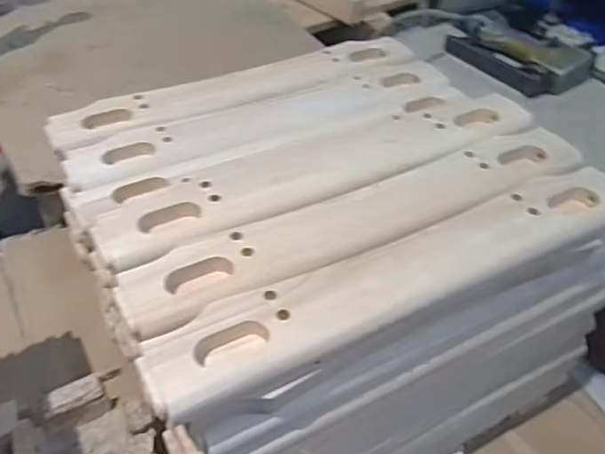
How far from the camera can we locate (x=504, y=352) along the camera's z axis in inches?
26.64

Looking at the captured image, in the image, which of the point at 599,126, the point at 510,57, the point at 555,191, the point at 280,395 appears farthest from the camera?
the point at 510,57

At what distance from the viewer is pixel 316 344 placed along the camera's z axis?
0.478m

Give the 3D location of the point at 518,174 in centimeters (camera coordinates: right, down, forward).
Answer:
(22.0, -5.4, 62.9)

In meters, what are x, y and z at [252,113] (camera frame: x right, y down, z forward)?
(-0.061, -0.139, 0.746)

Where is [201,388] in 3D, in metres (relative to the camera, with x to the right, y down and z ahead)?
(-0.072, 0.115, 0.432)

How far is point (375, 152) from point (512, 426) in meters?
0.417

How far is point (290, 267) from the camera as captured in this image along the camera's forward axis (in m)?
0.519

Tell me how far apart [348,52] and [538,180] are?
1.170 ft

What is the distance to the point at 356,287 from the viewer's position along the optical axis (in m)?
0.507

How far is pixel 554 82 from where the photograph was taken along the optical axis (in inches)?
36.63

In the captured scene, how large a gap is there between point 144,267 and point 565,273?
1.365ft

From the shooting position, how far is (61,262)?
3.142ft

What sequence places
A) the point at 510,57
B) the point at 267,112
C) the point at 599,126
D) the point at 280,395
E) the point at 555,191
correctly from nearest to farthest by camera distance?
the point at 280,395 < the point at 555,191 < the point at 267,112 < the point at 599,126 < the point at 510,57

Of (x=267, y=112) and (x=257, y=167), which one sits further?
(x=267, y=112)

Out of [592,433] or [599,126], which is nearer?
[592,433]

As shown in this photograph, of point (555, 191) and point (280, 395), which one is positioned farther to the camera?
point (555, 191)

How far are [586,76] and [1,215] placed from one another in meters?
2.013

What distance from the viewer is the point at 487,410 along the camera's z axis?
74.2cm

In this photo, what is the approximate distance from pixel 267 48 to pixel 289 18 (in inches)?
6.13

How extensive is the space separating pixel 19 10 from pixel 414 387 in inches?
47.79

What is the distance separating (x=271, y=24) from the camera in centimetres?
138.1

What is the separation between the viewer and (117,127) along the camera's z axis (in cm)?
70.5
